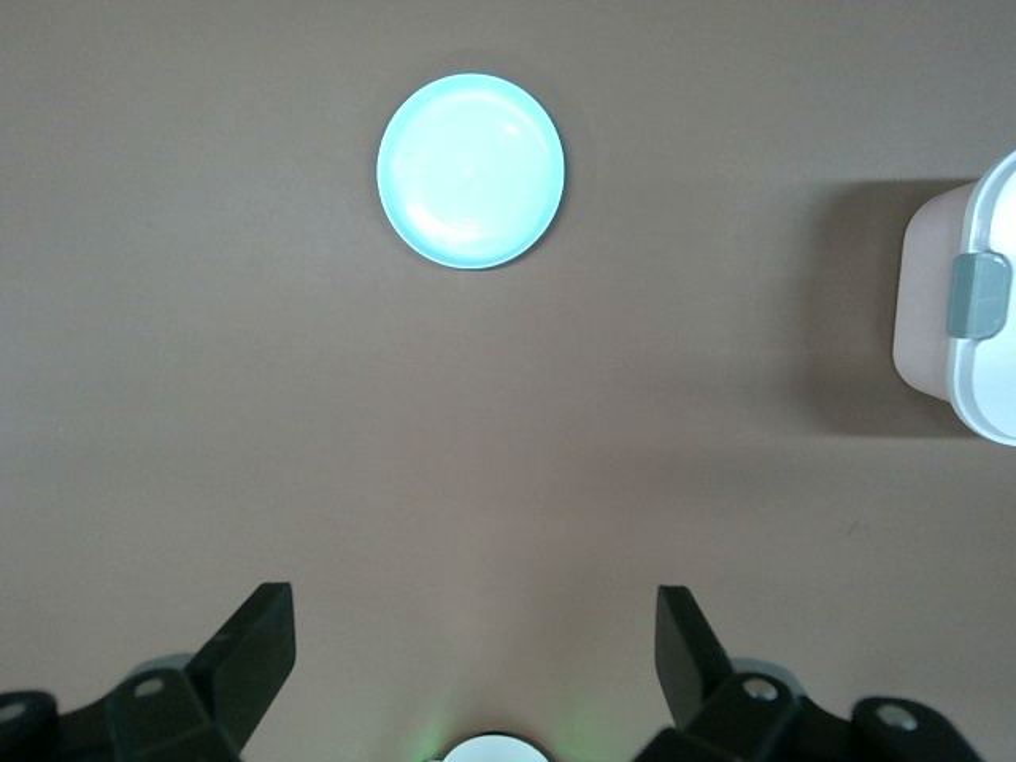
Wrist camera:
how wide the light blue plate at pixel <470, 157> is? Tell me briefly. Looks like 18.6 cm.
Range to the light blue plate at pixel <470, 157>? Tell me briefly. 61.2 cm.
